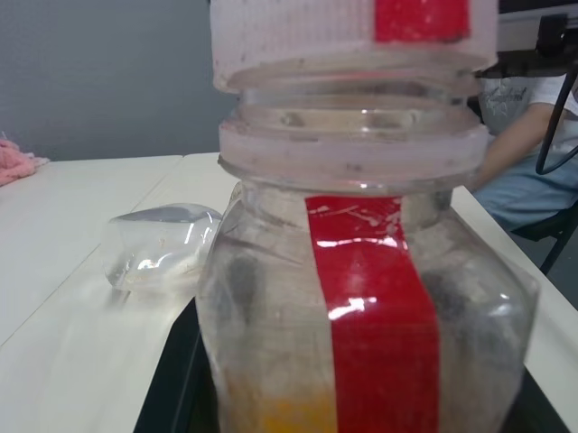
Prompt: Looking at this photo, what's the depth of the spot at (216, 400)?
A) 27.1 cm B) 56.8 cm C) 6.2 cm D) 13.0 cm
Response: C

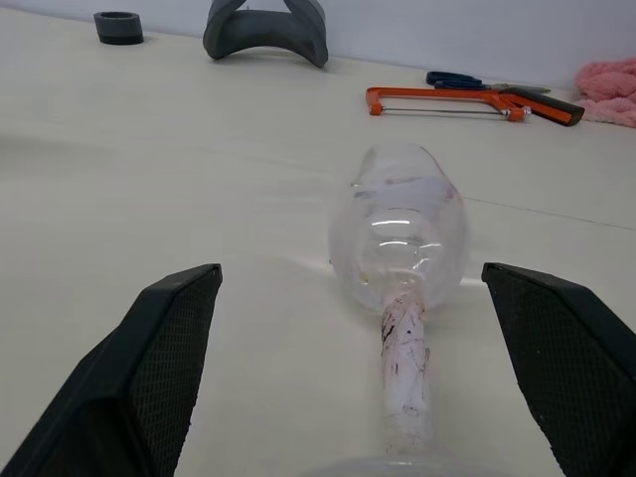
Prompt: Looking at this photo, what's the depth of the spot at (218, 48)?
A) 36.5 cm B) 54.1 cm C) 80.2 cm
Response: B

